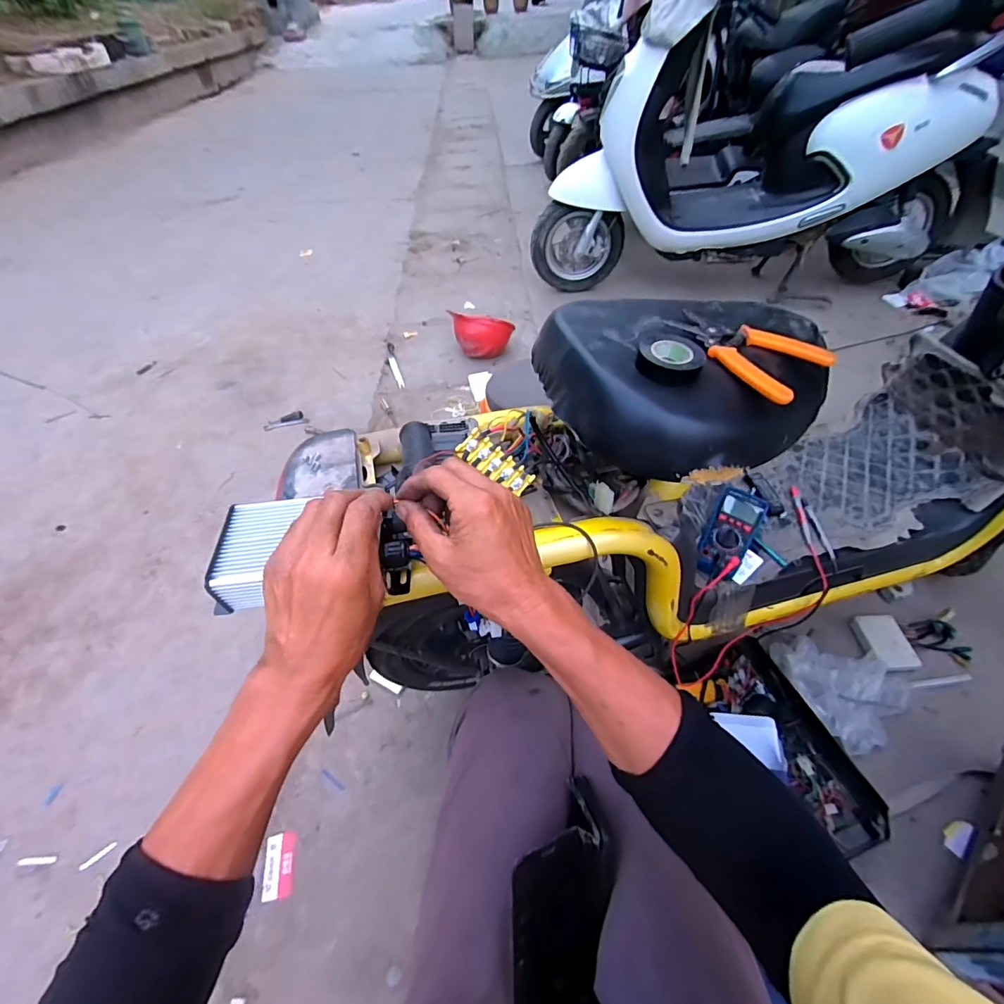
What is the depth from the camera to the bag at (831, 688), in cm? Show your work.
Edge pixels: (786, 635), (878, 749)
True size across the view ~ 27.9 cm
Size in pixels = sqrt((878 - 786)**2 + (749 - 635)**2) = 146 px
Focal length ~ 470 px
Distance from the camera = focal length * true size / size in pixels = 470 * 27.9 / 146 = 89.8 cm
